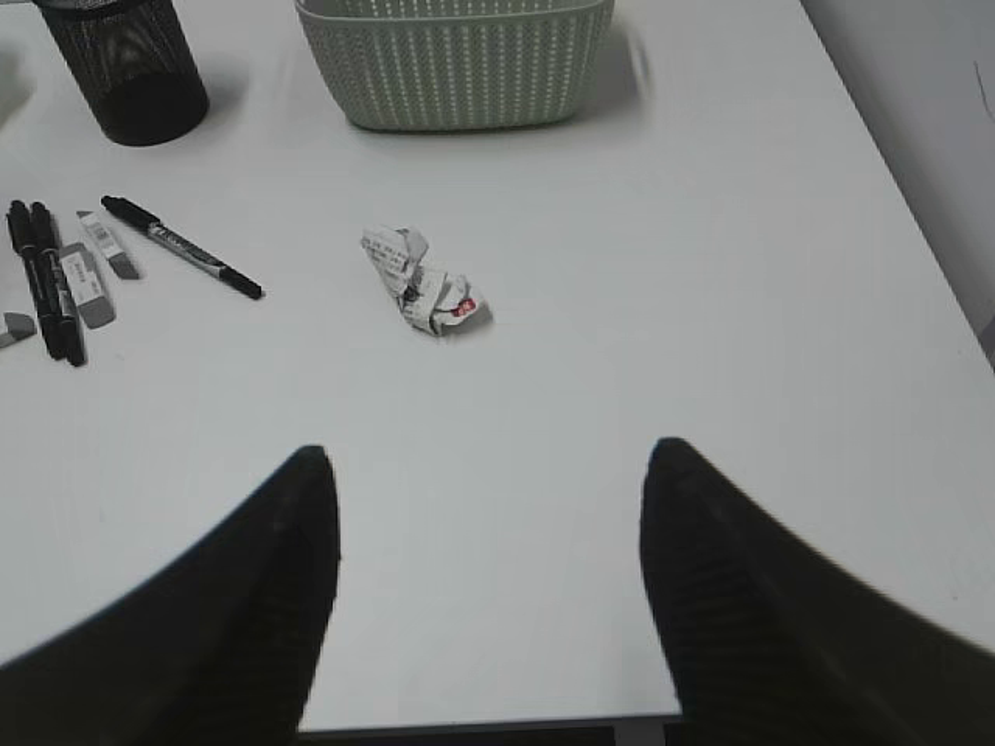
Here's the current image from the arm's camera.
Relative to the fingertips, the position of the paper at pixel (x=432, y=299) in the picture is higher.
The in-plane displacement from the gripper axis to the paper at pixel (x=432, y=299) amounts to 28 mm to the left and 77 mm down.
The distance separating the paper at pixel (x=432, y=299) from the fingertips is 303 mm.
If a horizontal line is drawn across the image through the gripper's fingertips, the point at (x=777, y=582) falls below it.
